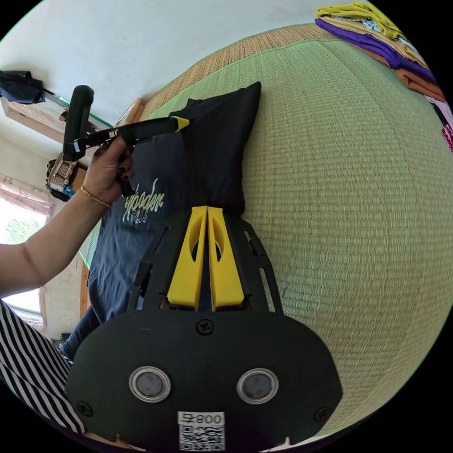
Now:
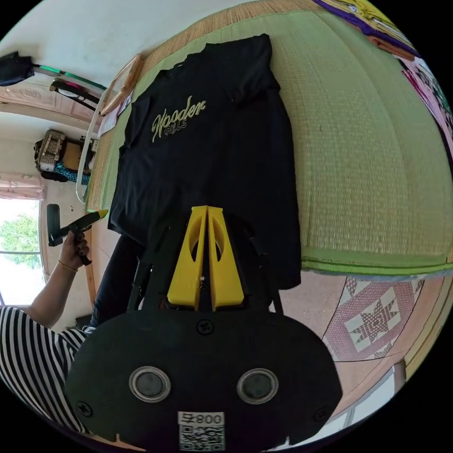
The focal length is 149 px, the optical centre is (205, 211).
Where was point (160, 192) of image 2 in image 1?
[118, 285]
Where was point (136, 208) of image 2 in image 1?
[103, 285]
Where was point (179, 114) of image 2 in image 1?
[144, 200]
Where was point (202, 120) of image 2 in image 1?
[156, 222]
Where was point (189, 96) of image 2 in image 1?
[155, 178]
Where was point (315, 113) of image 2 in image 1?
[285, 266]
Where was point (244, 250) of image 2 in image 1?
on the gripper
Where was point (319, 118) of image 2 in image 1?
[288, 277]
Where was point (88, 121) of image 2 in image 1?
hidden
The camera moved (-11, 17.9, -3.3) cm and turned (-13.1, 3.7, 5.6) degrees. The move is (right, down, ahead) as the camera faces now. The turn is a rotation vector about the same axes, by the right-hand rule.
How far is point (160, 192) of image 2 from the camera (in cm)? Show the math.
Match in image 1: (118, 285)
Lens distortion: too large to triangulate
Depth by eye ≈ 36.5 cm
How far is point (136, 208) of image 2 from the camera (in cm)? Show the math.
Match in image 1: (103, 285)
Lens distortion: too large to triangulate
Depth by eye ≈ 41.7 cm
